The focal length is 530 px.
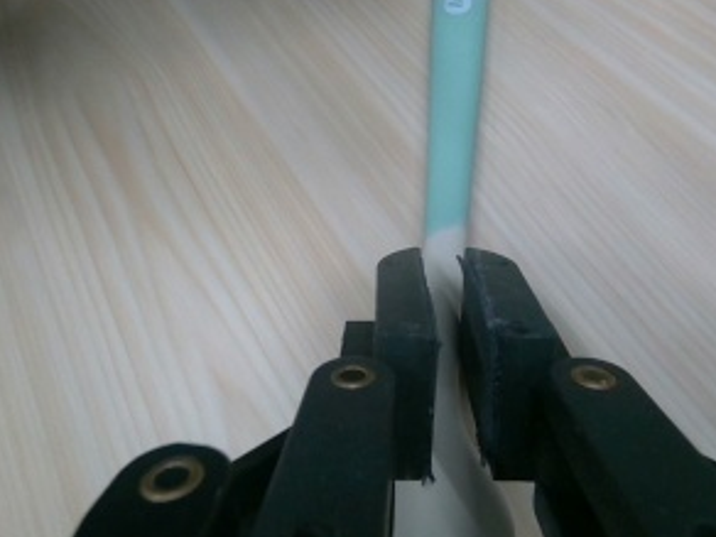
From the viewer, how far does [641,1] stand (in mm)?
136

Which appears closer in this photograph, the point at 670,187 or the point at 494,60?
the point at 670,187

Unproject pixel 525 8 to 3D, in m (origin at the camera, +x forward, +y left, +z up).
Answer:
(0.142, -0.046, 0.072)

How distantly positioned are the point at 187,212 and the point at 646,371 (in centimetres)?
11.2

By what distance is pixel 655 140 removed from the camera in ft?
0.39

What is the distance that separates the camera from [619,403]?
61 mm

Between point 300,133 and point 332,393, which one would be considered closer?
point 332,393

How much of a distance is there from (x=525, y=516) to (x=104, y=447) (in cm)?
8.9

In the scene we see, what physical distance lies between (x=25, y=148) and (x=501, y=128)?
0.13 meters

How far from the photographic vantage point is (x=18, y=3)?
0.18m

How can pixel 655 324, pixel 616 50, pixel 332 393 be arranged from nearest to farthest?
pixel 332 393 < pixel 655 324 < pixel 616 50

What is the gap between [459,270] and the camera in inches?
3.85

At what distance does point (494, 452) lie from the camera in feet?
0.25

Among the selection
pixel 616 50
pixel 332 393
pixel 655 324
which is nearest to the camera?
pixel 332 393

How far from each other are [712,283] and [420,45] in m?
0.09

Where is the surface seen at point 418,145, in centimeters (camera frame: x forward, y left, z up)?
(13.2, -1.5, 3.1)

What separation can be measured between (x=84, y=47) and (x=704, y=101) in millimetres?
176

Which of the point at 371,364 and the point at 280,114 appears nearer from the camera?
the point at 371,364

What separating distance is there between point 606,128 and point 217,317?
103 mm

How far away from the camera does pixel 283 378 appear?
117 millimetres

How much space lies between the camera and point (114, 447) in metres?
0.12

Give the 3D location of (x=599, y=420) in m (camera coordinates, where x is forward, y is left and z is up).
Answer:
(0.058, -0.027, -0.017)

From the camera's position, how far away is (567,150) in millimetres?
124
